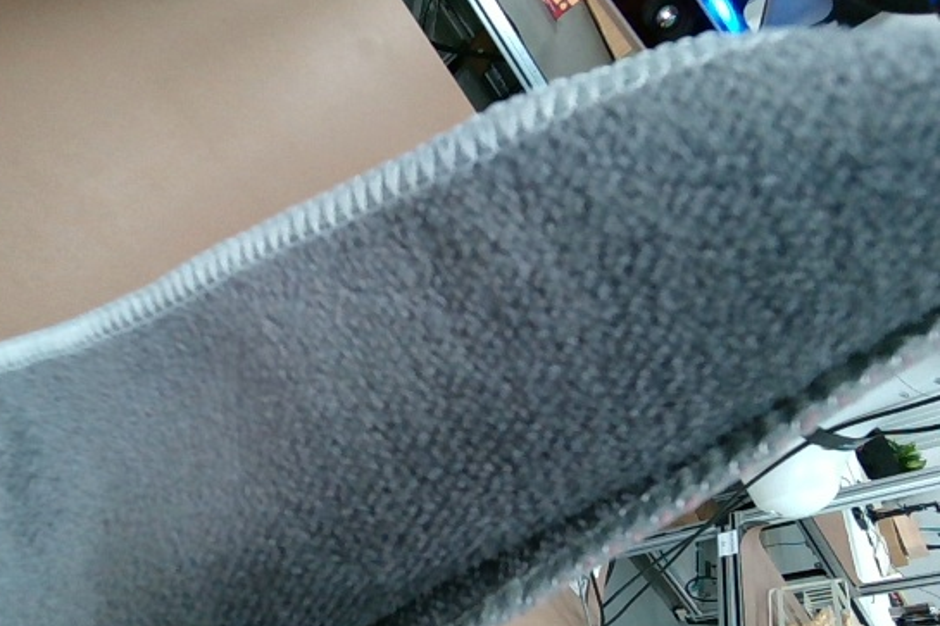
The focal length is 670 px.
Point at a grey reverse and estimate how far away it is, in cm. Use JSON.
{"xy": [406, 416], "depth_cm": 11.8}
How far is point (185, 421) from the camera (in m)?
0.145
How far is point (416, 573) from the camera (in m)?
0.122
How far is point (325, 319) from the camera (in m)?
0.127
